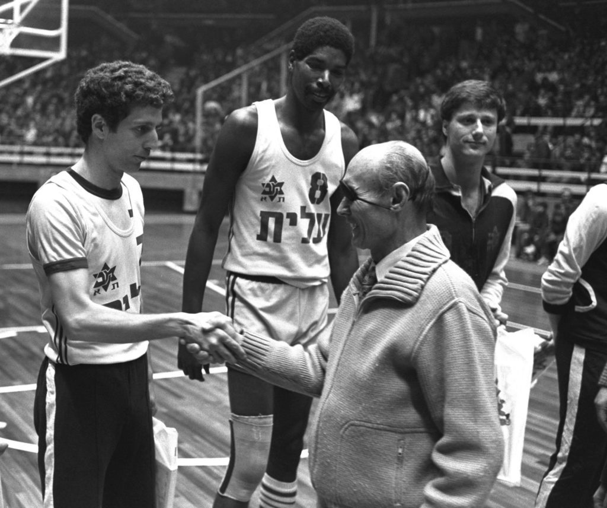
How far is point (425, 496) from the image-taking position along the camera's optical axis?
1.72 metres

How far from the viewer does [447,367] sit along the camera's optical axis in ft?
5.65

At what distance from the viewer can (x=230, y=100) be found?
22.3 m

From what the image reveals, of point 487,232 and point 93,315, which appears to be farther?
point 487,232

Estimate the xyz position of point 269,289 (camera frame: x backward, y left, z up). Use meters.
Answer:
(-2.93, 0.12, -0.13)

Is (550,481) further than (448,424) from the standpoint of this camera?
Yes

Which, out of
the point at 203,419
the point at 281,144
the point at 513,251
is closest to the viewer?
the point at 281,144

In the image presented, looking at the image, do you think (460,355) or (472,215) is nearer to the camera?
(460,355)

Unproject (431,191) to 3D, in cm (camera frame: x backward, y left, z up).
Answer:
(-190, -30, 14)

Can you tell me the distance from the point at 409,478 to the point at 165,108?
21.9 meters

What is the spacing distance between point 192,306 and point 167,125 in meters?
19.7

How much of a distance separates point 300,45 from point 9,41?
7718 mm

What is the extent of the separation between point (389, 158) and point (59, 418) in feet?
4.08

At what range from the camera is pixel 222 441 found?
188 inches

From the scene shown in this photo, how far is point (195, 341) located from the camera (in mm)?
2248

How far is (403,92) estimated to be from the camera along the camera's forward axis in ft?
66.3

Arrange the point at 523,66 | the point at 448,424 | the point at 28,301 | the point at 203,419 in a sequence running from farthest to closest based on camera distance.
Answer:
1. the point at 523,66
2. the point at 28,301
3. the point at 203,419
4. the point at 448,424

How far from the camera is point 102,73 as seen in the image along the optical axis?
2340mm

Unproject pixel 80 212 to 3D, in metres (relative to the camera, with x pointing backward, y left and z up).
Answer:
(-2.29, 0.62, 0.12)

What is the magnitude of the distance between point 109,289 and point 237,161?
717 millimetres

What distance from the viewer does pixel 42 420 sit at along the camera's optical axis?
2410 mm

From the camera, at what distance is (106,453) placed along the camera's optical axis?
241 centimetres

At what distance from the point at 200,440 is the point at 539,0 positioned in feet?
54.9
